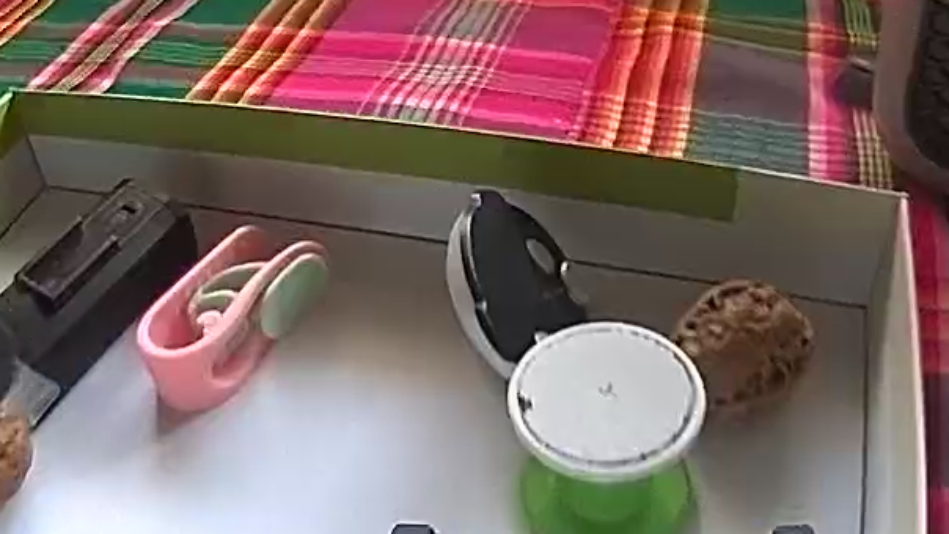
A gripper closing on the white lid needs an opening of about 3 cm.
